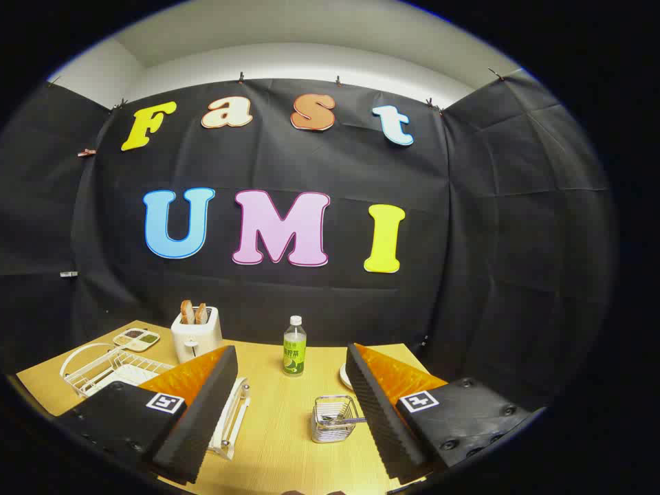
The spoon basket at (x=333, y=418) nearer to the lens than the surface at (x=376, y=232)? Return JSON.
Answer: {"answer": true}
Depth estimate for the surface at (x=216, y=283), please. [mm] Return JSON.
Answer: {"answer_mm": 736}
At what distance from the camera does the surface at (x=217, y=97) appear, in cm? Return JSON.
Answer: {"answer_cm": 71.5}
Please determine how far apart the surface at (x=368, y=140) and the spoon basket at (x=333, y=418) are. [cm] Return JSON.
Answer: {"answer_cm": 108.1}
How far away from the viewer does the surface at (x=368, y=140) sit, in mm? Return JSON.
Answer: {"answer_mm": 867}
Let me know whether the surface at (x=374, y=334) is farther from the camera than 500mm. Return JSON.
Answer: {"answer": true}
